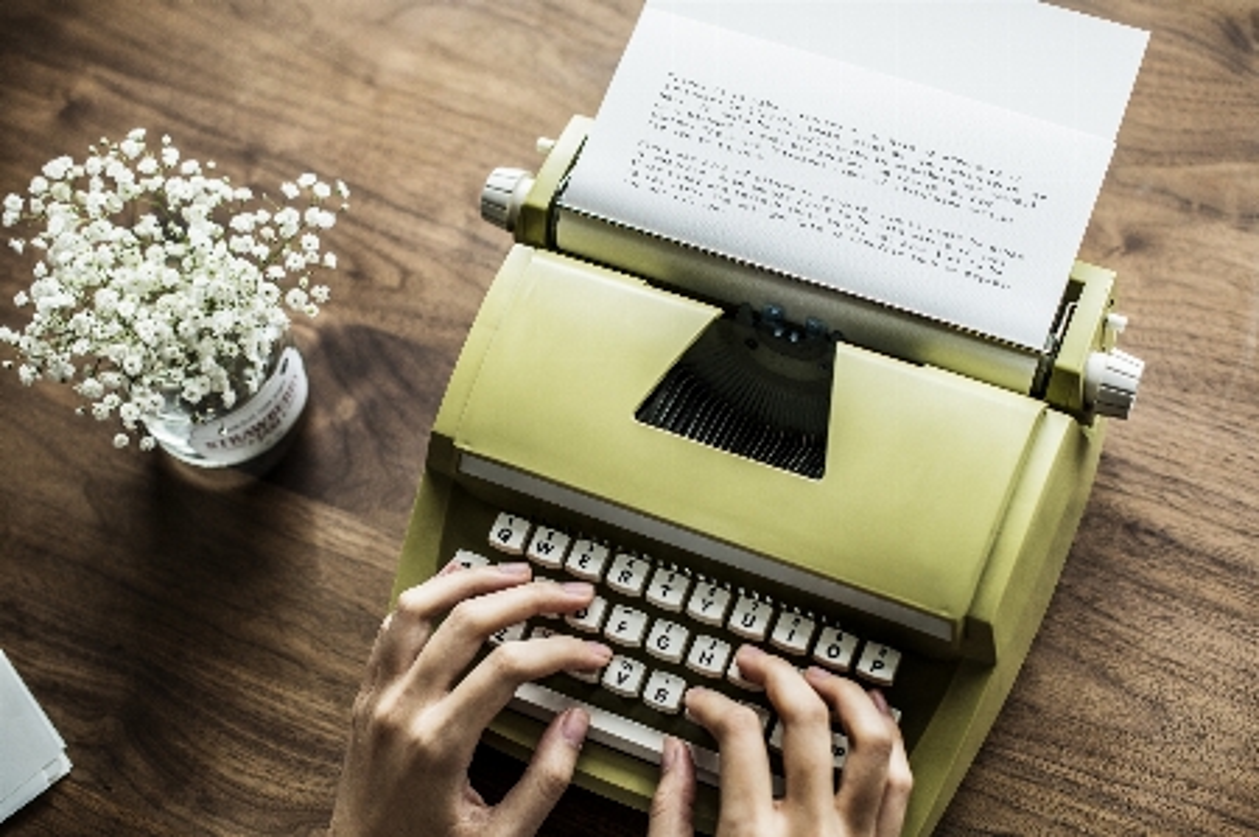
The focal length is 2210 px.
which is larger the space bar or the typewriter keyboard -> The typewriter keyboard, I'd say.
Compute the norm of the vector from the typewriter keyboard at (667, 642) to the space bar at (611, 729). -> ~4.8 cm
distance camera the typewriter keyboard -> It's roughly 100.7 cm from the lens.
